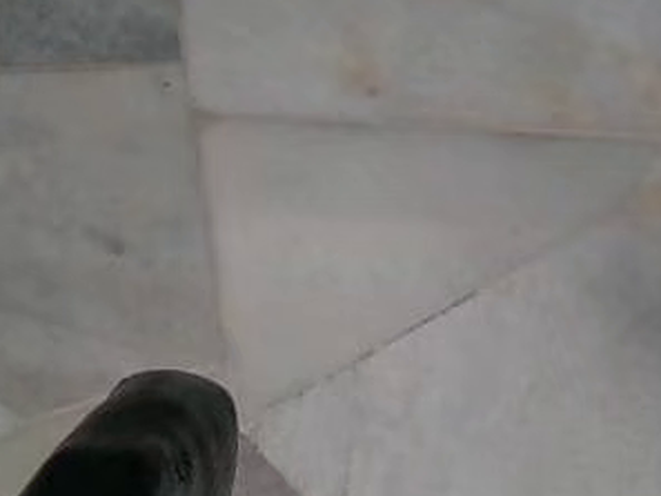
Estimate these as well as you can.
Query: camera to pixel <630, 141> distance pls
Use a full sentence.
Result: As far as I can tell, pixel <630, 141> is 60.5 cm from the camera.
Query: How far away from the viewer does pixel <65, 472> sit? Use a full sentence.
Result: From the lens, pixel <65, 472> is about 7.4 cm away.
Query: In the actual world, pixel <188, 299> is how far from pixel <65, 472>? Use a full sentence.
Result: The segment joining pixel <188, 299> and pixel <65, 472> has a length of 63.0 cm.
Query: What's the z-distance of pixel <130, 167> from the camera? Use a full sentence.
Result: The distance between the lens and pixel <130, 167> is 71.1 cm.
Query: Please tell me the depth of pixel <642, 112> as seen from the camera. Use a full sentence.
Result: From the viewpoint of this photo, pixel <642, 112> is 60.3 cm away.
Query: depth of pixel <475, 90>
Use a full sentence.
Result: Pixel <475, 90> is at a depth of 63.4 cm.
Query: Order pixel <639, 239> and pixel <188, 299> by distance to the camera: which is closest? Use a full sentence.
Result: Between pixel <639, 239> and pixel <188, 299>, the one closer to the camera is pixel <639, 239>.
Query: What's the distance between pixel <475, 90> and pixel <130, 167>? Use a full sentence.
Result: As the crow flies, pixel <475, 90> to pixel <130, 167> is 26.5 cm.
